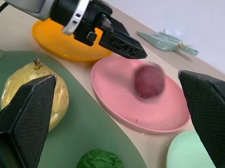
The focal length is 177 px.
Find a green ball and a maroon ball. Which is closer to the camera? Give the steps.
Green ball: at (100, 163), depth ~ 15.5 cm
Maroon ball: at (150, 80), depth ~ 34.1 cm
Compare the depths: 15.5 < 34.1
Closer: green ball
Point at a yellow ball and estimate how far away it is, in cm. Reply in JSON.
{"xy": [60, 101], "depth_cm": 18.6}
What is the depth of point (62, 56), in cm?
35.3
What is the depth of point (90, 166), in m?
0.153
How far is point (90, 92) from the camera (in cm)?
30.2
